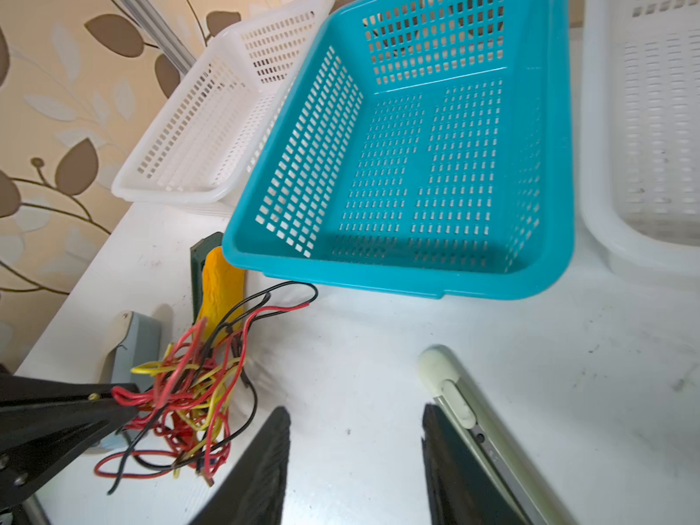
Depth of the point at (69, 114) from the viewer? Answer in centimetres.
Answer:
About 56.5 cm.
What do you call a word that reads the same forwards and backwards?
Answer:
It's called a palindrome.
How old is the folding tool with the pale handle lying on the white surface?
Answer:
Can't tell its age from a photo.
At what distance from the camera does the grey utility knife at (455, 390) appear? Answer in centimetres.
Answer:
About 22.3 cm.
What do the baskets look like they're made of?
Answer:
They look like molded plastic.
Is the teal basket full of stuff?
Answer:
No, it's empty.
